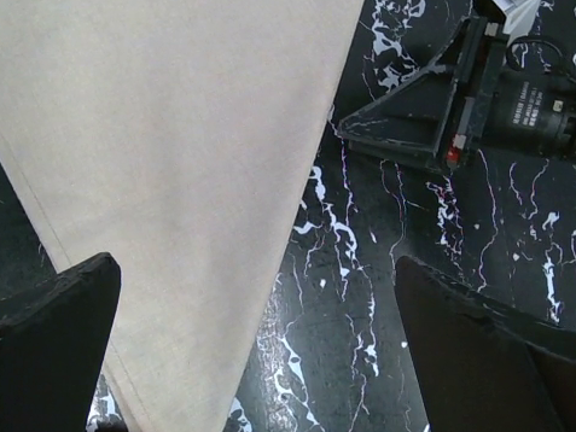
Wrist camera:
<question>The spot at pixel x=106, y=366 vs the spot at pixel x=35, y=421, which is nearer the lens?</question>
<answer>the spot at pixel x=35, y=421</answer>
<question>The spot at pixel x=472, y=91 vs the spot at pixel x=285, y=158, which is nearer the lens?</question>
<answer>the spot at pixel x=472, y=91</answer>
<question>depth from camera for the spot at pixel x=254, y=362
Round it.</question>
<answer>Depth: 38cm.</answer>
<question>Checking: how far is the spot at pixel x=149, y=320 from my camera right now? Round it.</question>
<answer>It's roughly 35cm from the lens.</answer>
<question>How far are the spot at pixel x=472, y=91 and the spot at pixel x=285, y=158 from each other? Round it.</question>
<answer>Around 15cm.</answer>
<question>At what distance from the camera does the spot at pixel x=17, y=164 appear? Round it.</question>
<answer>The camera is 34cm from the spot at pixel x=17, y=164.</answer>
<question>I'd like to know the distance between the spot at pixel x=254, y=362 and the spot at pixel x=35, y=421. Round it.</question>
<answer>29cm or so.</answer>
